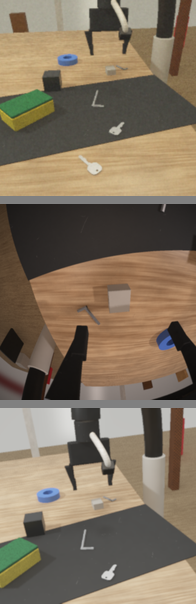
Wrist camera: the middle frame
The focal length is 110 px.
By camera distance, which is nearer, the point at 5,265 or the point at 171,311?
the point at 171,311

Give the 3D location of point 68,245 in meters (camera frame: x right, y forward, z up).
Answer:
(-0.035, 0.109, 0.065)

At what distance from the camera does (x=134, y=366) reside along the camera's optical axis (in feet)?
0.993

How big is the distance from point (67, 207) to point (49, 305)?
0.141 meters

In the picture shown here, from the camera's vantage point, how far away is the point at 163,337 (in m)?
0.188

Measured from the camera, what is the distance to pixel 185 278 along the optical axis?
126 mm

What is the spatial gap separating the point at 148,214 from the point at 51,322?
219 mm

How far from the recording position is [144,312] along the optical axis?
0.541 feet

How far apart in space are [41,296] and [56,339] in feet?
0.351

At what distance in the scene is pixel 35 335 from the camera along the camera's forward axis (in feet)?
5.099

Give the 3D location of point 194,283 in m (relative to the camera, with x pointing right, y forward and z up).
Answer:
(0.166, 0.129, 0.033)

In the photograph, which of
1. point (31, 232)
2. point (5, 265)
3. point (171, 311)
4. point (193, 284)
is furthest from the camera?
point (5, 265)

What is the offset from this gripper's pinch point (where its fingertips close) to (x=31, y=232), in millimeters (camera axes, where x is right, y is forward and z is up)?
(-118, -3, 112)

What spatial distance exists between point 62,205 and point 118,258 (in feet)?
0.303

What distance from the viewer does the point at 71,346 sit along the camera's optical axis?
79 mm

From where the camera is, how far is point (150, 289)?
0.462 ft

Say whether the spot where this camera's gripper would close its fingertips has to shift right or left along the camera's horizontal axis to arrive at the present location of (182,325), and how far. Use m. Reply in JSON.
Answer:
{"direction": "right", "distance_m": 0.162}

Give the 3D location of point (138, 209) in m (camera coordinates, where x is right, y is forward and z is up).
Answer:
(0.044, 0.081, 0.103)

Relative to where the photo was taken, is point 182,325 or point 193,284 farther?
point 182,325

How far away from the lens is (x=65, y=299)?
15.2 centimetres

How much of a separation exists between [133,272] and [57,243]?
0.329 feet

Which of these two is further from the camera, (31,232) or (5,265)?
(5,265)

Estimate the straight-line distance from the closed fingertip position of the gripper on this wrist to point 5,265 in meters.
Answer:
1.464

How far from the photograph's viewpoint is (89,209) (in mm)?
85

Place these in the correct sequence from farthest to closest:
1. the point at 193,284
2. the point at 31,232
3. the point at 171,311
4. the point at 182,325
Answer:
the point at 182,325, the point at 171,311, the point at 193,284, the point at 31,232

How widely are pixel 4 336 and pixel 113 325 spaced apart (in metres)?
2.806
